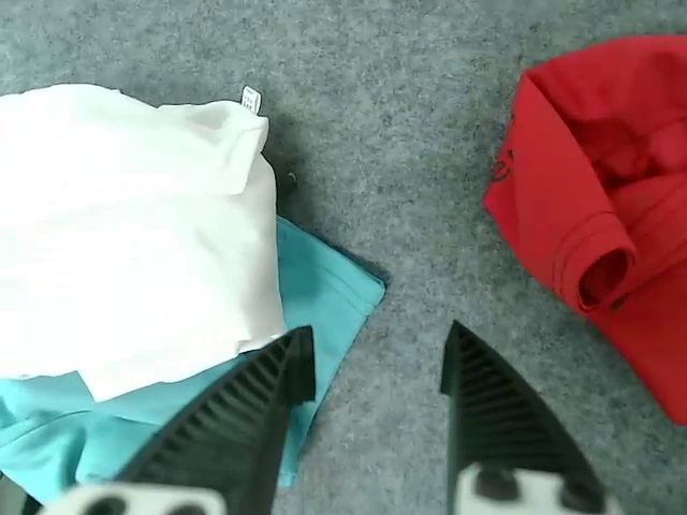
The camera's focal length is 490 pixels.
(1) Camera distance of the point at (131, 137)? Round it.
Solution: about 19 cm
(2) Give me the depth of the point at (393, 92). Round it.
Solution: about 23 cm
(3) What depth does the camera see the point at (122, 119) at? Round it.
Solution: about 19 cm
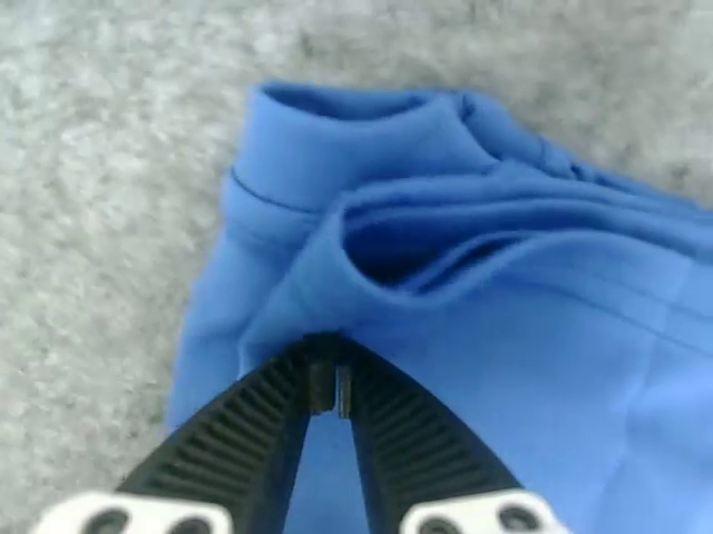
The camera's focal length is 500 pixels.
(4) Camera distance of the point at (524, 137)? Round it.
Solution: about 12 cm
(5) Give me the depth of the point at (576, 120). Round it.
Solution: about 13 cm
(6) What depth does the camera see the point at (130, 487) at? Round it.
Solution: about 8 cm
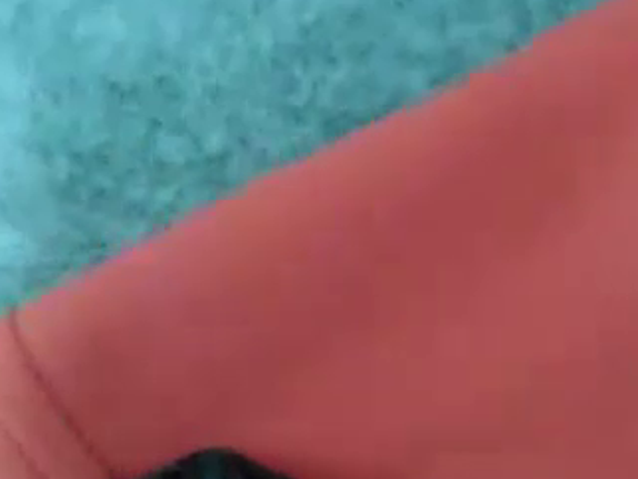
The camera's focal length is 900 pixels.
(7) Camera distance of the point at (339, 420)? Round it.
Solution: about 13 cm
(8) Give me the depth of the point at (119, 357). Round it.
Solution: about 13 cm
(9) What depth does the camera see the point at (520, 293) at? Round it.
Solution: about 13 cm
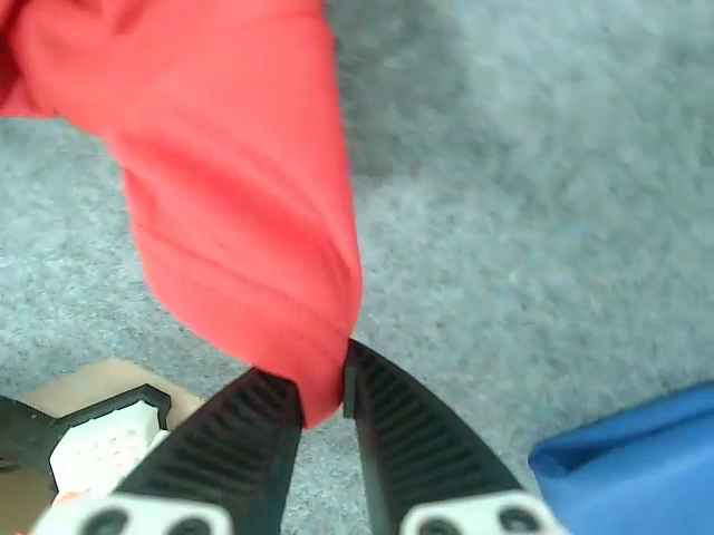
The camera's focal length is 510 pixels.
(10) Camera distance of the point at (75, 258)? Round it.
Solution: about 22 cm
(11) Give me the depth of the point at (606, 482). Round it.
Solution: about 23 cm
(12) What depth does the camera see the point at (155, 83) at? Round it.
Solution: about 14 cm
